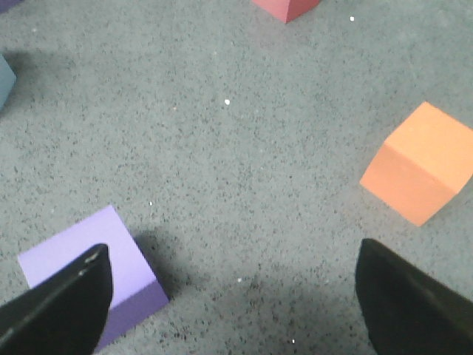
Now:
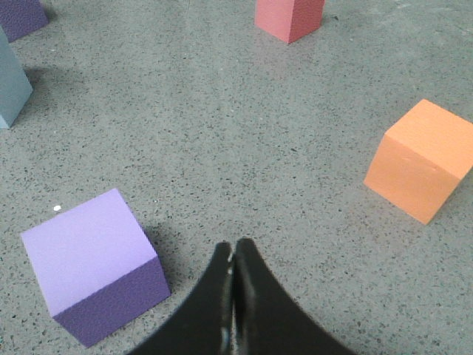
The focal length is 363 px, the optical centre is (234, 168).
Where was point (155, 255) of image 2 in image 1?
[154, 278]
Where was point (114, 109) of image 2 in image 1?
[103, 100]
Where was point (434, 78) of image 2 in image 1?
[434, 64]
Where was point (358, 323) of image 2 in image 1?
[350, 327]
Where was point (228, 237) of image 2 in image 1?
[224, 240]
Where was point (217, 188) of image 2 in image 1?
[213, 188]
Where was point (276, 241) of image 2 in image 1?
[272, 245]
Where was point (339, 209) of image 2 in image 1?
[335, 211]
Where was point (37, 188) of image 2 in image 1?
[29, 189]
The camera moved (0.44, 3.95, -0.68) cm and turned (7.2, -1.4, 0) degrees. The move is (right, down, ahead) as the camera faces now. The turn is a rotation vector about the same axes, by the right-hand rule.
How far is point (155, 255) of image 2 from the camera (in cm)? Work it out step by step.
Match in image 1: (154, 278)
Lens distortion: small
Without the rotation = (154, 278) rotated by (-7.2, 1.4, 0) degrees = (160, 329)
Shift in y = 329 − 255 = 74 px
Pixels from centre = 329 − 168 = 161 px
Depth = (focal length × move down − pixels from centre × move ahead) ÷ shift = (363 × 3.95 − 161 × (-0.68)) ÷ 74 = (1433.85 − (-109.48)) ÷ 74 = 1543.33 ÷ 74 = 20.9 cm
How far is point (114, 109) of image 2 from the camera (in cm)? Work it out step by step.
Match in image 1: (103, 100)
Lens distortion: small
Without the rotation = (103, 100) rotated by (-7.2, 1.4, 0) degrees = (115, 147)
Shift in y = 147 − 109 = 38 px
Pixels from centre = 147 − 168 = -21 px
Depth = (focal length × move down − pixels from centre × move ahead) ÷ shift = (363 × 3.95 − (-21) × (-0.68)) ÷ 38 = (1433.85 − 14.28) ÷ 38 = 1419.57 ÷ 38 = 37.4 cm
